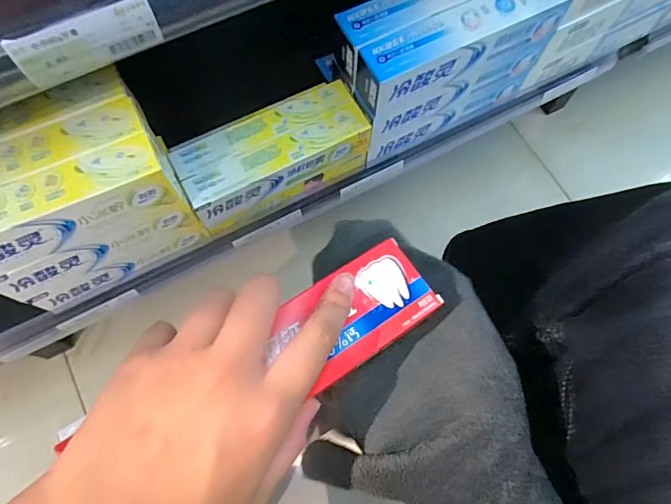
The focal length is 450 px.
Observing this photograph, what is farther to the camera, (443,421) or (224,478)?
(443,421)

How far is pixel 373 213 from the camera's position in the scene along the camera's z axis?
0.832 meters

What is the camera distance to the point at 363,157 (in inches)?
21.07

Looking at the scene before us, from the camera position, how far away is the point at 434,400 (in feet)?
0.731

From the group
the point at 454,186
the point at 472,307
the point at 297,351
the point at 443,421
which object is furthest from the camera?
the point at 454,186

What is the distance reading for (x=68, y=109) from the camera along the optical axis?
386 mm

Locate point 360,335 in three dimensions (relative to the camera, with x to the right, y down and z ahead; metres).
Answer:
(0.013, 0.043, 0.229)

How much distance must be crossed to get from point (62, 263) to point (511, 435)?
405 mm

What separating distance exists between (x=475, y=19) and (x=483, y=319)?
0.328 m

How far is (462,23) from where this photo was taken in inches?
17.34

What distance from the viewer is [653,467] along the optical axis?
8.25 inches

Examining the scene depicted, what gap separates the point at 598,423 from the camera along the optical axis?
23.0cm

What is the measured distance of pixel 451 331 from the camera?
0.813ft

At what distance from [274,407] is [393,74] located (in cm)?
34.1

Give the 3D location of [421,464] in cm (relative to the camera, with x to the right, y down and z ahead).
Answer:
(4.0, 10.0, 20.5)

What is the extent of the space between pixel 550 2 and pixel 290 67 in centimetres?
28.5

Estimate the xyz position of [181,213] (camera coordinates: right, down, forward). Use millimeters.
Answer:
(-150, -37, 445)

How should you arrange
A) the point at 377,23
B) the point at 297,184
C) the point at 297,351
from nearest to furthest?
the point at 297,351 → the point at 377,23 → the point at 297,184

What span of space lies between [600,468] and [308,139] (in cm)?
37.1

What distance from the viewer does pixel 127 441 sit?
0.160 m

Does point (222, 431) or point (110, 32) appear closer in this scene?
point (222, 431)

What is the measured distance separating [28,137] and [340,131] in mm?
274

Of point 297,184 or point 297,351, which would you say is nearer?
point 297,351
